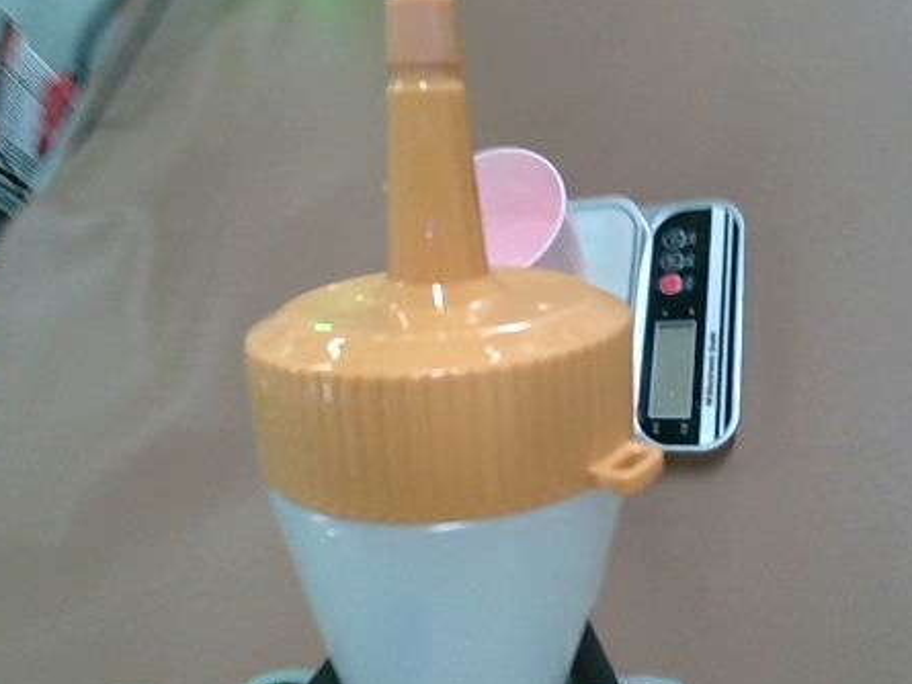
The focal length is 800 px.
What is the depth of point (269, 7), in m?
0.736
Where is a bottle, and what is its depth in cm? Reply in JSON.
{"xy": [451, 451], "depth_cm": 9.4}
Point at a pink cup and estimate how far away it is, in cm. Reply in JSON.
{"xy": [519, 185], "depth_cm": 37.1}
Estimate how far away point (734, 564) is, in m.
0.379
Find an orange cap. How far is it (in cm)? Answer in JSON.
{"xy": [437, 390], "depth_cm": 9.2}
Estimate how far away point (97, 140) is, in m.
0.743
